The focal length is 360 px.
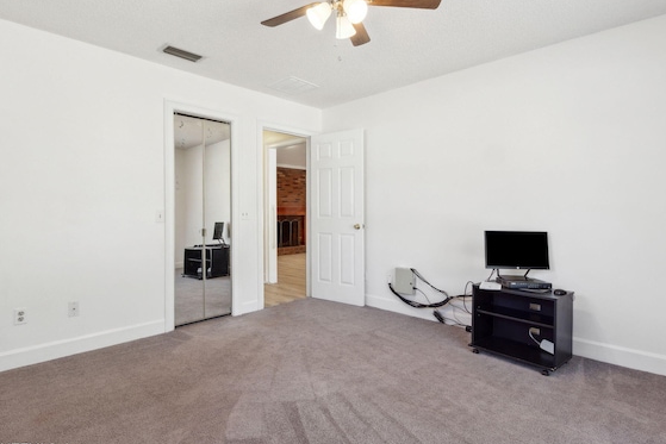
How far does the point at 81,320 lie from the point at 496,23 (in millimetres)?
4000

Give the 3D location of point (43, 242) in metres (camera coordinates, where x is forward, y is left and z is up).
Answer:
(2.76, 2.23, -0.16)

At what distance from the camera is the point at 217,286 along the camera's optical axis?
12.8 feet

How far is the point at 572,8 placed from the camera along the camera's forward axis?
7.99 feet

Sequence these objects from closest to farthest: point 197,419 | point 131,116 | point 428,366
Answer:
point 197,419 < point 428,366 < point 131,116

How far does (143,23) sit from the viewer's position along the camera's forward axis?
263cm

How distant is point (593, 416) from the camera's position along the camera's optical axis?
6.60 ft

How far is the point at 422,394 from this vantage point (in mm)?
2241

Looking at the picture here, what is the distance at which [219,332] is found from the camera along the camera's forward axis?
11.1 feet

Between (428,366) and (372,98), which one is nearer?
(428,366)

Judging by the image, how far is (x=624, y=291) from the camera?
2.68m

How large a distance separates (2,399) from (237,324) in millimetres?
1786

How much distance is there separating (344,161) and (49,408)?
11.5 ft

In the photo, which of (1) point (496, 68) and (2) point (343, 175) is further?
(2) point (343, 175)

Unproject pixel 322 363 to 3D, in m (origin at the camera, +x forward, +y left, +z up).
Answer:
(2.69, 0.08, -1.06)

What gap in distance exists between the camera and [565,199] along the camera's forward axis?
293 centimetres

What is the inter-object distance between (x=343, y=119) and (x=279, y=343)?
2.89 meters

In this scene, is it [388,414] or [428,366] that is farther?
[428,366]

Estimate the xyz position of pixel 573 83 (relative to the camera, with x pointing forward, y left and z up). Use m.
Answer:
(2.88, -1.95, 1.12)

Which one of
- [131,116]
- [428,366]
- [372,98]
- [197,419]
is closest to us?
[197,419]

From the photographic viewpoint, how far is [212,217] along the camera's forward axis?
3.86 meters

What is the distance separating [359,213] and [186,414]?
2.85 meters

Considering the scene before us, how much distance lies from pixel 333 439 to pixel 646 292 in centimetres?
249
